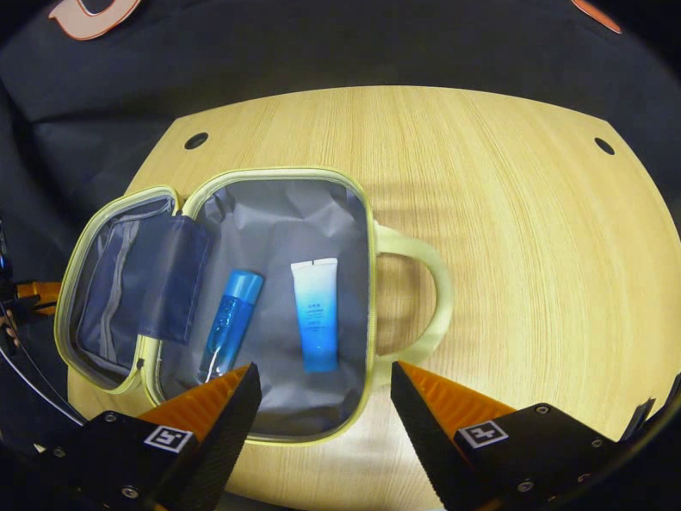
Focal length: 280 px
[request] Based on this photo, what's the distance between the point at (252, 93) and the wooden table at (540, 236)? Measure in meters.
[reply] 0.584 meters.
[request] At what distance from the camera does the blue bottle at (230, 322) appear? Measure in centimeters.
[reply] 25.0 centimeters.
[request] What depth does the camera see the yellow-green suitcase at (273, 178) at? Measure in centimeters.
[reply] 29.1 centimeters.
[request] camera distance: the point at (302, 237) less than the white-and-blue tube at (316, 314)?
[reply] No.
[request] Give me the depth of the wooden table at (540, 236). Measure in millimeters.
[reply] 286 millimeters.
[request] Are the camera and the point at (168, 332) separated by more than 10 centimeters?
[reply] Yes.
